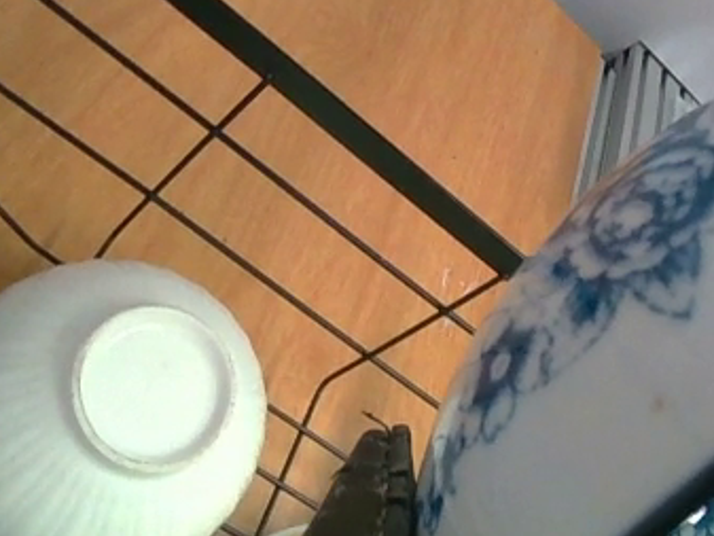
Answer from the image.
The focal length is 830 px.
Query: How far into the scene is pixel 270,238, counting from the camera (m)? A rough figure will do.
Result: That's 0.44 meters.
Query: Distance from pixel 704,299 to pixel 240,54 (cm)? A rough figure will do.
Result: Around 24 centimeters, point to point.
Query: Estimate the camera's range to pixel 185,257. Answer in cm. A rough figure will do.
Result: Maybe 41 centimeters.
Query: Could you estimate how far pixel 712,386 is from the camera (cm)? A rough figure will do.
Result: I'd estimate 5 centimeters.
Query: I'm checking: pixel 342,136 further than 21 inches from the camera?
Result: no
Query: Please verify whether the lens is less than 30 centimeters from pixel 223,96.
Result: no
